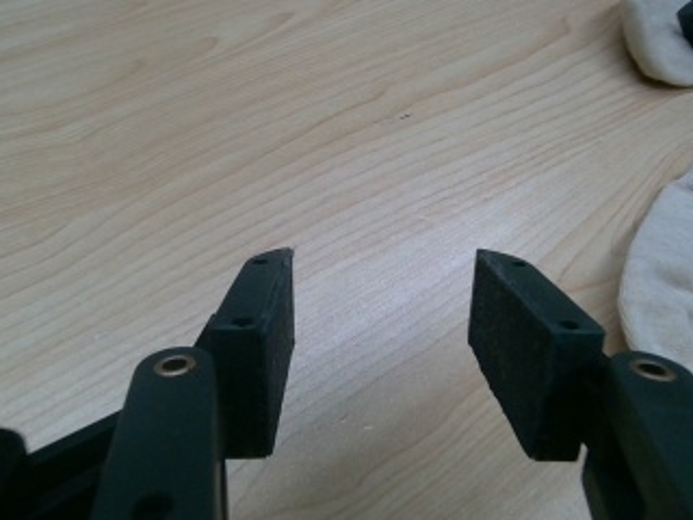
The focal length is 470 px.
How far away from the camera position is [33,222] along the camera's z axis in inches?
7.24

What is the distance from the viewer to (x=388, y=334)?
0.525ft

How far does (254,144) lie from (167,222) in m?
0.055

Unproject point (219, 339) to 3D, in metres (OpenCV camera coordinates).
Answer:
(-0.020, 0.012, 0.073)

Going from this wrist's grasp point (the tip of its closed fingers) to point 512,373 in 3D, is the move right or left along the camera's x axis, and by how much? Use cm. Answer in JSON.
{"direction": "right", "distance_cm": 2.3}

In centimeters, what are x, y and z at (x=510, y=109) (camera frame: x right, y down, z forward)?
(8.0, -7.4, 23.1)

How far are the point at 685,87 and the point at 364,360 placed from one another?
22.7cm

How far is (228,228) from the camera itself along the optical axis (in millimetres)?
184

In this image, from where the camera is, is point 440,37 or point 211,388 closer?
point 211,388

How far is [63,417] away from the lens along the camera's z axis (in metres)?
0.141

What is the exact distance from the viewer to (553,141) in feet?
0.716

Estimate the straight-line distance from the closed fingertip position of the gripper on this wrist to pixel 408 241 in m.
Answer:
0.073

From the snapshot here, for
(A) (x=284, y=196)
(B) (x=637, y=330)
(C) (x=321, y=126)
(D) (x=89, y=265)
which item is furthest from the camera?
(C) (x=321, y=126)

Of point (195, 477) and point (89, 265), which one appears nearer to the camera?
point (195, 477)

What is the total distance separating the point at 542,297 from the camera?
3.25 inches

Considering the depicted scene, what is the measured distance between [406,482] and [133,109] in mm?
204

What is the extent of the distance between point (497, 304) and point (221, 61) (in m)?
0.218

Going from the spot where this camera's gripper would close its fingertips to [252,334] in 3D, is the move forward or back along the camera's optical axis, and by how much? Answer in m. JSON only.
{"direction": "back", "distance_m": 0.040}

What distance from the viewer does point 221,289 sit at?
0.552ft

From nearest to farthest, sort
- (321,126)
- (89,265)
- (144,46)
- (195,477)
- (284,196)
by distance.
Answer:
(195,477)
(89,265)
(284,196)
(321,126)
(144,46)

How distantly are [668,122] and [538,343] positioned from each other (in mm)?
211

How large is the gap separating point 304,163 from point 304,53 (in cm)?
8.7

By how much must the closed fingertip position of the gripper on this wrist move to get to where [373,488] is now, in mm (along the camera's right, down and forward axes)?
(0, 57, 18)

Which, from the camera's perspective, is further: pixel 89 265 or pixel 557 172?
pixel 557 172

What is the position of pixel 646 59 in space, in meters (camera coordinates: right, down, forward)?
(0.156, -0.104, 0.245)

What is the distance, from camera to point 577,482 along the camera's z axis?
0.134 m

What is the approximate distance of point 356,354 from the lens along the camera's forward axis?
15.5 centimetres
